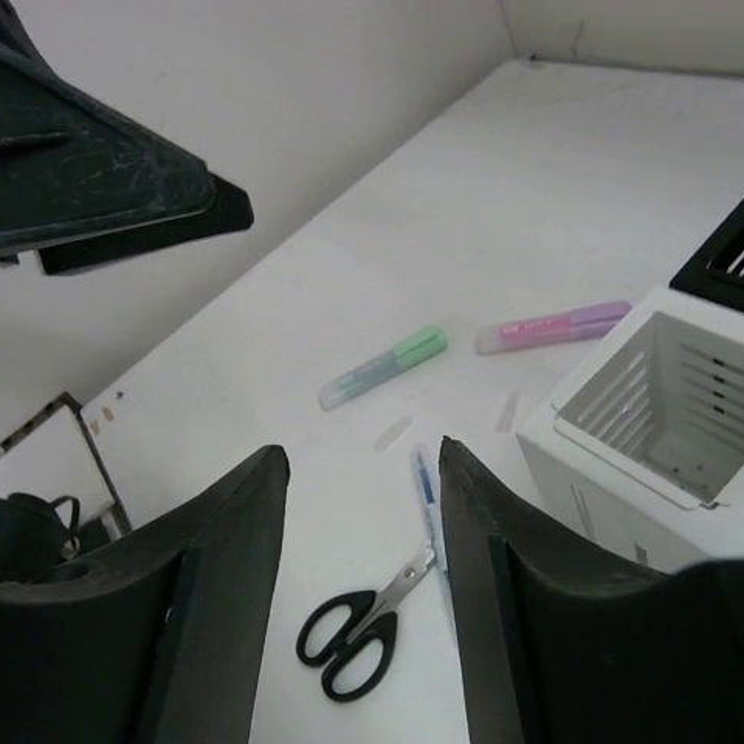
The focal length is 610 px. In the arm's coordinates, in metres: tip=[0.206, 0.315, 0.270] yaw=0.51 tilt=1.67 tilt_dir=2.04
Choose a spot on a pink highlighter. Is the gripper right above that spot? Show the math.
Pink highlighter: at (592, 321)
Going straight down, the gripper lands at: (560, 735)
Offset right in the picture ~ 0.085 m
Offset up in the picture ~ 0.260 m
Picture right, in the arm's axes = (cos(yaw), sin(yaw)) = (cos(0.51), sin(0.51)) = (0.873, 0.488)
Picture up, in the arm's axes = (-sin(yaw), cos(yaw)) = (-0.488, 0.873)
Move = offset right * picture right + offset up * picture up = 0.085 * (0.873, 0.488) + 0.260 * (-0.488, 0.873) = (-0.053, 0.268) m
New position = tip + move = (0.206, 0.315) + (-0.053, 0.268) = (0.153, 0.583) m
Distance to move = sqrt((-0.053)**2 + 0.268**2) = 0.273 m
Lined up (within 0.02 m)? 0.273 >= 0.02, so no
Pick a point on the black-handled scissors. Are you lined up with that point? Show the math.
Black-handled scissors: at (372, 620)
Going straight down, the gripper lands at: (560, 735)
Offset right in the picture ~ -0.101 m
Offset up in the picture ~ 0.076 m
Picture right, in the arm's axes = (cos(yaw), sin(yaw)) = (cos(0.51), sin(0.51)) = (0.873, 0.488)
Picture up, in the arm's axes = (-sin(yaw), cos(yaw)) = (-0.488, 0.873)
Move = offset right * picture right + offset up * picture up = -0.101 * (0.873, 0.488) + 0.076 * (-0.488, 0.873) = (-0.125, 0.017) m
New position = tip + move = (0.206, 0.315) + (-0.125, 0.017) = (0.081, 0.332) m
Distance to move = sqrt((-0.125)**2 + 0.017**2) = 0.126 m
Lined up (within 0.02 m)? 0.126 >= 0.02, so no
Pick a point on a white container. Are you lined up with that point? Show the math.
White container: at (713, 430)
Going straight down, the gripper lands at: (560, 735)
Offset right in the picture ~ 0.118 m
Offset up in the picture ~ 0.116 m
Picture right, in the arm's axes = (cos(yaw), sin(yaw)) = (cos(0.51), sin(0.51)) = (0.873, 0.488)
Picture up, in the arm's axes = (-sin(yaw), cos(yaw)) = (-0.488, 0.873)
Move = offset right * picture right + offset up * picture up = 0.118 * (0.873, 0.488) + 0.116 * (-0.488, 0.873) = (0.046, 0.159) m
New position = tip + move = (0.206, 0.315) + (0.046, 0.159) = (0.252, 0.474) m
Distance to move = sqrt(0.046**2 + 0.159**2) = 0.166 m
Lined up (within 0.02 m)? 0.166 >= 0.02, so no
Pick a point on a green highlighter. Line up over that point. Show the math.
Green highlighter: at (428, 341)
Going straight down, the gripper lands at: (560, 735)
Offset right in the picture ~ -0.042 m
Offset up in the picture ~ 0.290 m
Picture right, in the arm's axes = (cos(yaw), sin(yaw)) = (cos(0.51), sin(0.51)) = (0.873, 0.488)
Picture up, in the arm's axes = (-sin(yaw), cos(yaw)) = (-0.488, 0.873)
Move = offset right * picture right + offset up * picture up = -0.042 * (0.873, 0.488) + 0.290 * (-0.488, 0.873) = (-0.178, 0.233) m
New position = tip + move = (0.206, 0.315) + (-0.178, 0.233) = (0.028, 0.548) m
Distance to move = sqrt((-0.178)**2 + 0.233**2) = 0.293 m
Lined up already (within 0.02 m)? 0.293 >= 0.02, so no
